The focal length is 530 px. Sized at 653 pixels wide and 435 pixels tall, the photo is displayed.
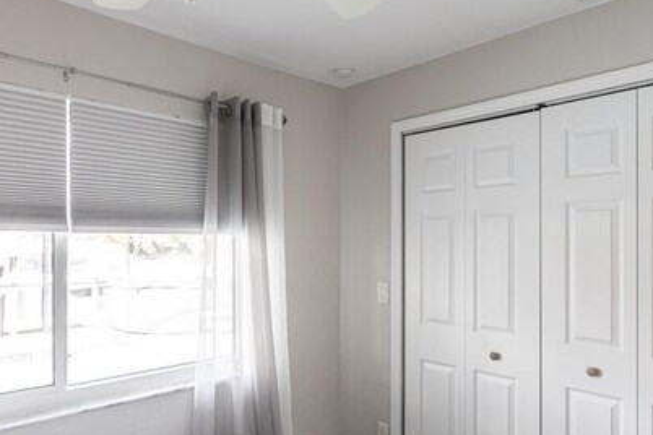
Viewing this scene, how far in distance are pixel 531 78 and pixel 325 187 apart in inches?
54.8

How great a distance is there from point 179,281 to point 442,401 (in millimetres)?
1518

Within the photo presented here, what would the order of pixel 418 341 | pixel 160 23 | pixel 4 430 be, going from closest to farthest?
pixel 4 430 < pixel 160 23 < pixel 418 341

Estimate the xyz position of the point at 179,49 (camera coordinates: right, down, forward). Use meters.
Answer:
(-0.73, -0.84, 2.62)

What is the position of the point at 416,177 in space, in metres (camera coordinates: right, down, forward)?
(0.51, -0.23, 2.94)

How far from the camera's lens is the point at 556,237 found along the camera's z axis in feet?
7.61

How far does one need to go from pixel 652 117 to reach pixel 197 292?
222cm

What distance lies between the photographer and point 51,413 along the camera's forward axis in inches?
87.3

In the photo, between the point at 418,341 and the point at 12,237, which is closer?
the point at 12,237

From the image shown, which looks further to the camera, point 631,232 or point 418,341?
point 418,341

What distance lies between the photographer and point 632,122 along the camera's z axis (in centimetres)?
207

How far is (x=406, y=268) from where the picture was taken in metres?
3.02

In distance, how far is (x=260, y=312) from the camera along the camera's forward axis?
2781 millimetres

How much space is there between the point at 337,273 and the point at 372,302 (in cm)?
30

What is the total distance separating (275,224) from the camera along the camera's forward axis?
2.90 metres

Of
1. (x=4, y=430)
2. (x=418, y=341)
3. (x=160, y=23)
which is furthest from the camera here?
(x=418, y=341)

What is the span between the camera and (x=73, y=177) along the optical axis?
7.47 feet

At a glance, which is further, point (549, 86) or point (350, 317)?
point (350, 317)

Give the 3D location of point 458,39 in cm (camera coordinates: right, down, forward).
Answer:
(67, -89, 258)

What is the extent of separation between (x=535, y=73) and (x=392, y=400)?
195 centimetres

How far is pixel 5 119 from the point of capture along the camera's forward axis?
209 centimetres

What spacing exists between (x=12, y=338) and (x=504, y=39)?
2.56 meters

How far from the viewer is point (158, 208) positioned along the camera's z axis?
255cm
